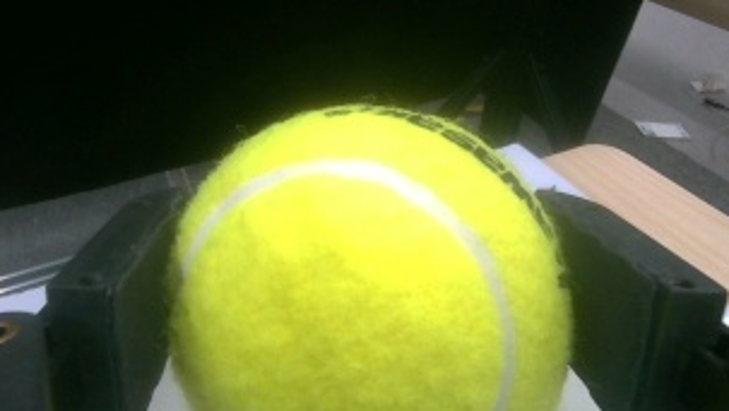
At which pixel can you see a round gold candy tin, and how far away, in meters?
No round gold candy tin in view, so I can't say.
What's the distance to the point at [10, 102] from the camera position? Use a full sentence.
The distance between the camera and the point at [10, 102] comes out to 0.904m.
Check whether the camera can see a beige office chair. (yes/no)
No.
Give a pixel on a tennis ball, and its distance along the optical axis in meters.
[369, 296], 0.065m
